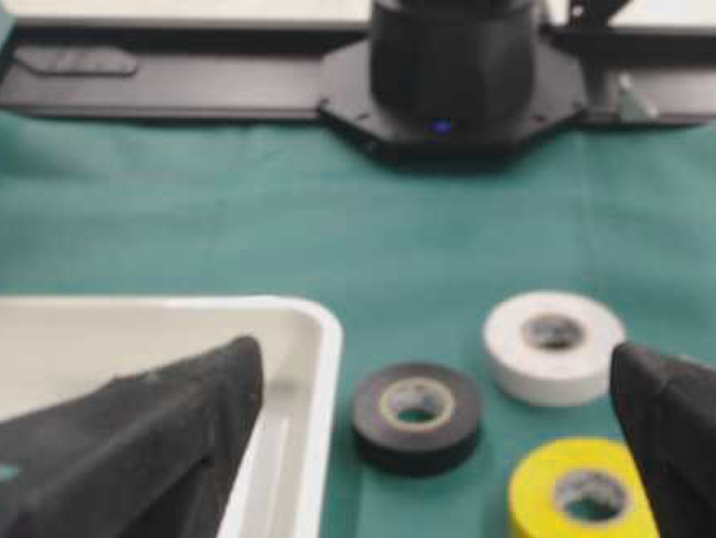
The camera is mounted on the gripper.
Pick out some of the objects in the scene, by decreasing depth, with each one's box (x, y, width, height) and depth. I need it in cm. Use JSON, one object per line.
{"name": "white tape roll", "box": [483, 292, 143, 115], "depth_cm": 59.2}
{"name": "black tape roll", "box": [352, 362, 130, 114], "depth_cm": 54.7}

